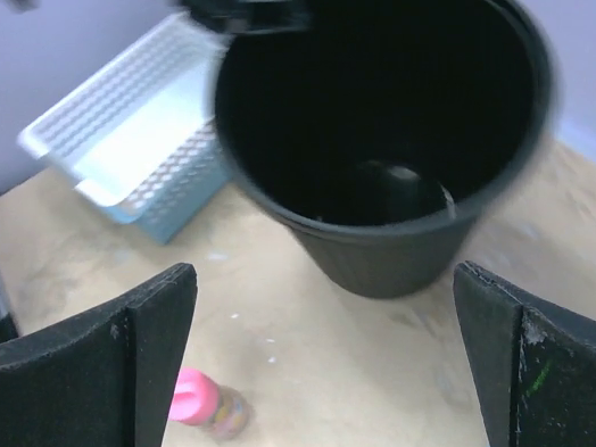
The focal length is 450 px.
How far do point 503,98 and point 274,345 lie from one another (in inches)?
13.60

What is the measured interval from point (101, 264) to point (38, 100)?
28.4 cm

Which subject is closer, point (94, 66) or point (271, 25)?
point (271, 25)

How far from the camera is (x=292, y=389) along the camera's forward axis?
0.48m

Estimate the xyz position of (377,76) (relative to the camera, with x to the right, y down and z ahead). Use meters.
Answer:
(0.077, -0.143, 0.431)

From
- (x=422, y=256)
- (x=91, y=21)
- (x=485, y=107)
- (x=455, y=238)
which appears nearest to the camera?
(x=455, y=238)

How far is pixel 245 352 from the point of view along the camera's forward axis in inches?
20.12

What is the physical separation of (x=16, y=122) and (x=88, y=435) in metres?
0.74

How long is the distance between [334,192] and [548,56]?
0.927ft

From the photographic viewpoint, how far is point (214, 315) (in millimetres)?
541

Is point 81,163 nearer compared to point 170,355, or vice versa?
point 170,355

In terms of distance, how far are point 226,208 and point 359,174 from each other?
198mm

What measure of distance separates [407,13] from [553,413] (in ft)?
1.18

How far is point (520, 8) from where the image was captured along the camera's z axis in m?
0.29

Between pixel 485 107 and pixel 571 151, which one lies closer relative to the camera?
pixel 485 107

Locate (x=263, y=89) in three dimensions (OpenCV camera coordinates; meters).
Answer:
(-0.029, -0.113, 0.377)

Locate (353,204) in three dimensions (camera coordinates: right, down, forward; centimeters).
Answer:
(6.5, -2.3, 51.9)

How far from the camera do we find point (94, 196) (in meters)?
0.51

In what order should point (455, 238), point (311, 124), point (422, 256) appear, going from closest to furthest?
point (455, 238) < point (422, 256) < point (311, 124)

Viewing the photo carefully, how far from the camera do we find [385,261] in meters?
0.32

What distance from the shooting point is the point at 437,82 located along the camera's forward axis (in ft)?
1.34

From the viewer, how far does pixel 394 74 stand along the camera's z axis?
1.394ft

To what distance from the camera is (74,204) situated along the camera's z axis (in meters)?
0.68
